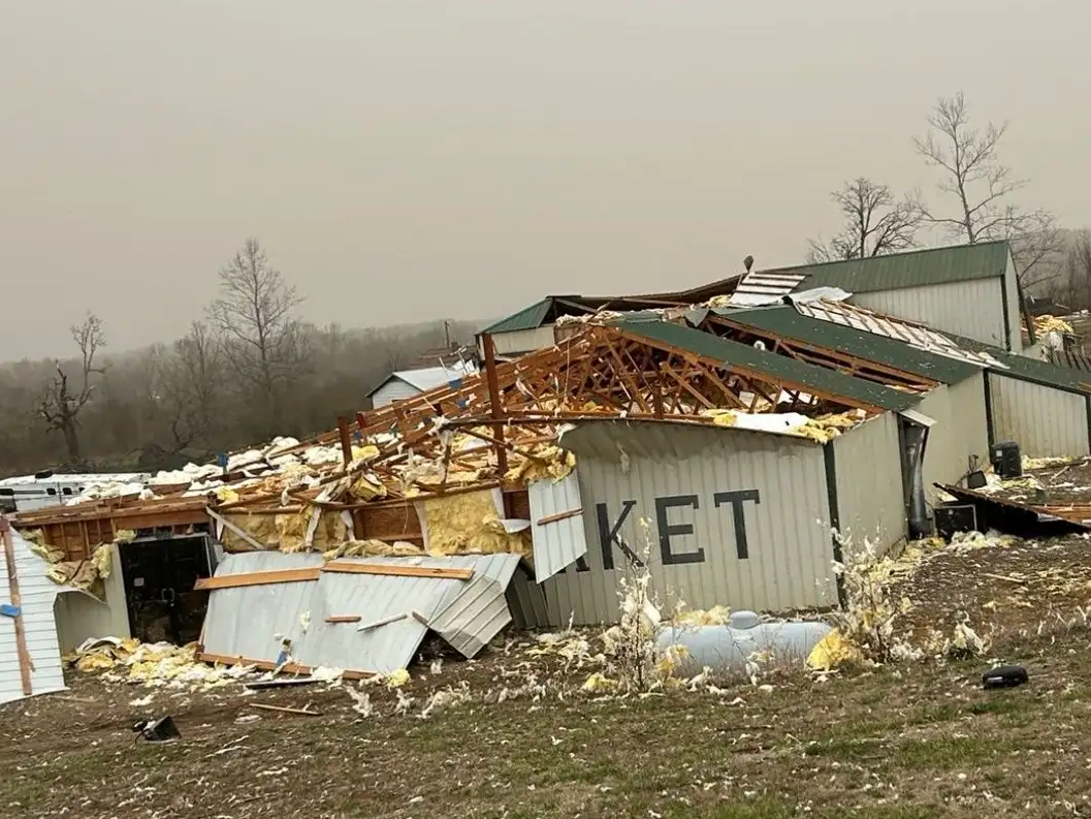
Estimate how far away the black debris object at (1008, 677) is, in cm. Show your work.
Endpoints: (981, 680), (1028, 675)
Actual span ≈ 39.7 cm
Apparent span = √((1028 − 981)² + (680 − 675)²) = 47 px
Focal length ≈ 970 px
Distance from the camera = focal length × actual span ÷ apparent span = 970 × 39.7 ÷ 47 = 819.3 cm
